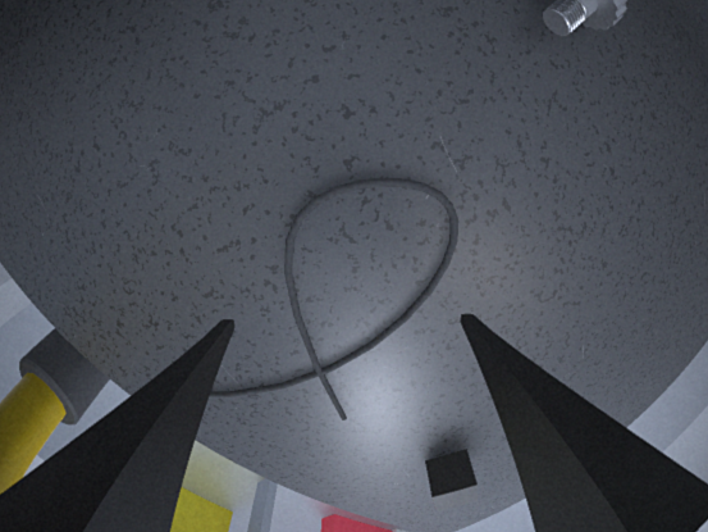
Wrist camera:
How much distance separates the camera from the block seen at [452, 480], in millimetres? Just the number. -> 195
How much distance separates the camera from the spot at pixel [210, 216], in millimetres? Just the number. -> 142
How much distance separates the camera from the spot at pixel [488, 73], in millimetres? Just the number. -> 117
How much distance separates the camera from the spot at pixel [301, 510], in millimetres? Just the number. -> 1562
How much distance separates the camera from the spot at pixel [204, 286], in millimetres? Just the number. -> 156
